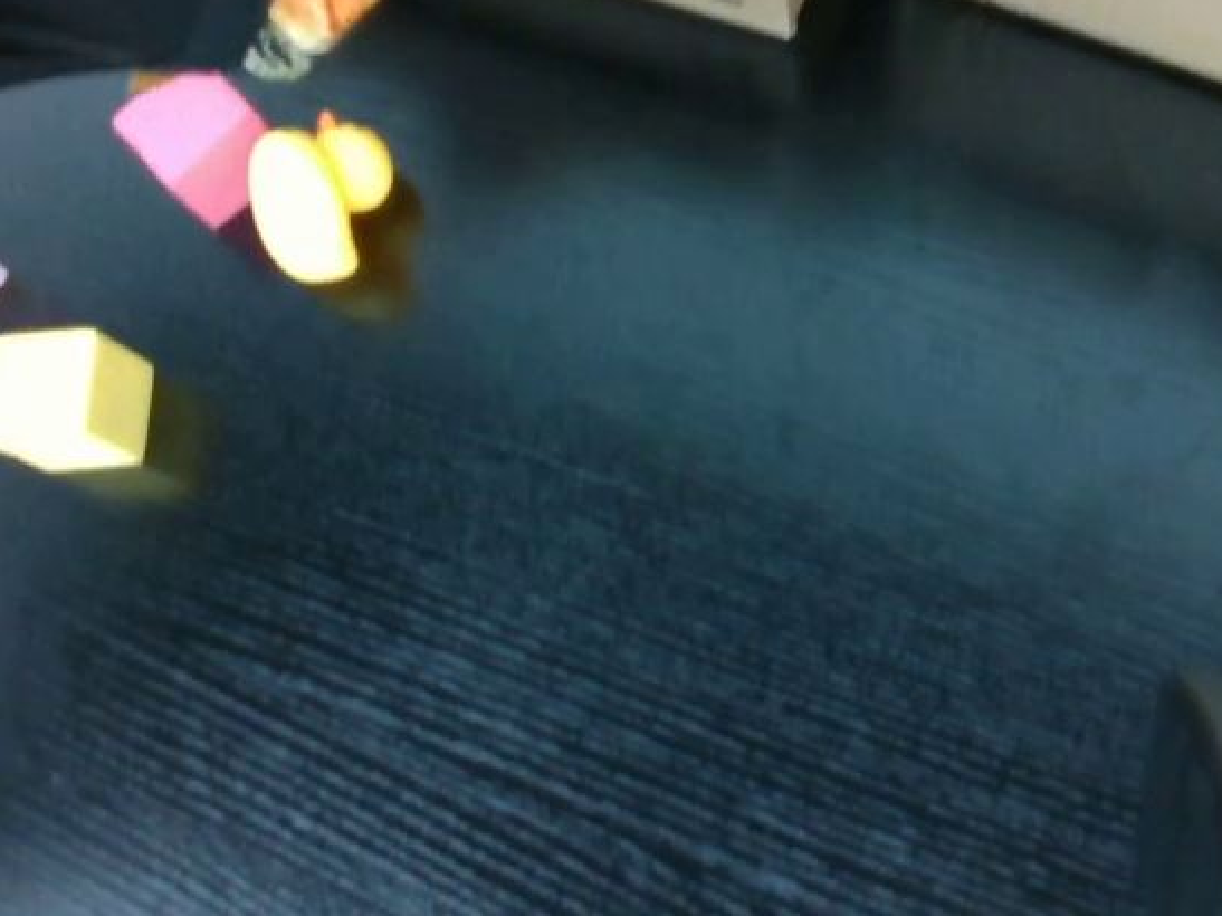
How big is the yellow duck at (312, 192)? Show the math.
Actual size ≈ 5.2 cm
Edge pixels: (279, 265), (344, 123)
Size in pixels = √((344 − 279)² + (265 − 123)²) = 156 px
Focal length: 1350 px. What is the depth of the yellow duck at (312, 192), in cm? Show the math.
Depth = focal length × actual size / size in pixels = 1350 × 5.2 / 156 = 45.0 cm
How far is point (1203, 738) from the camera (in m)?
0.104
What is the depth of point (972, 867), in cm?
36.9
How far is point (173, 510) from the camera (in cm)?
43.9
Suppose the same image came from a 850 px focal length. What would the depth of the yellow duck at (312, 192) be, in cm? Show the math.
Depth = focal length × actual size / size in pixels = 850 × 5.2 / 156 = 28.3 cm
